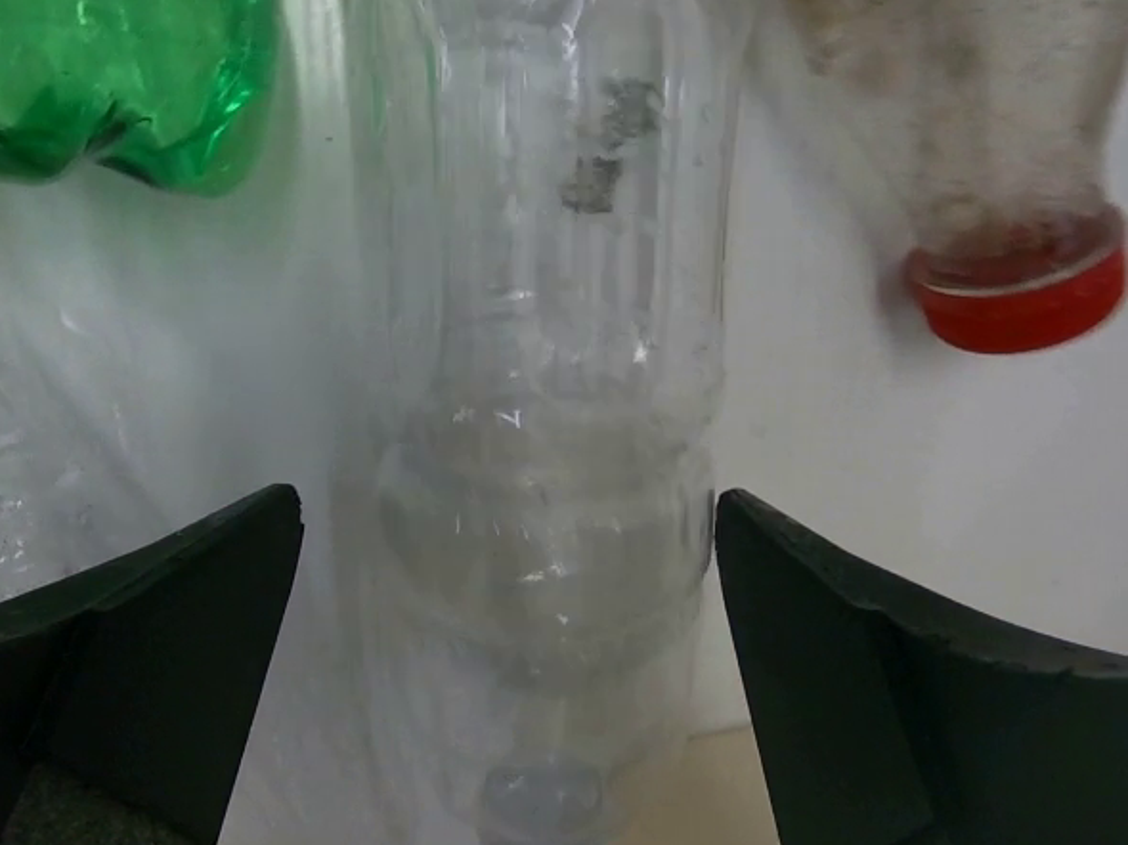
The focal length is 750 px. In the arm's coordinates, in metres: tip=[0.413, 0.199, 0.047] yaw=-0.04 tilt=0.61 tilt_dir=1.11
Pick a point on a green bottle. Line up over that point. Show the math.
Green bottle: at (127, 60)
Going straight down, the gripper lands at: (476, 454)
Error right in the picture ≈ -0.053 m
Error up in the picture ≈ 0.078 m
Picture right, in the arm's axes = (cos(yaw), sin(yaw)) = (cos(-0.04), sin(-0.04)) = (0.999, -0.040)
Picture up, in the arm's axes = (-sin(yaw), cos(yaw)) = (0.040, 0.999)
Move = error right × picture right + error up × picture up = -0.053 × (0.999, -0.040) + 0.078 × (0.040, 0.999) = (-0.050, 0.080) m
New position = tip + move = (0.413, 0.199) + (-0.050, 0.080) = (0.363, 0.279) m
Length of the move = √((-0.050)² + 0.080²) = 0.094 m
Lined up before moving (within 0.02 m)? 0.094 ≥ 0.02, so no
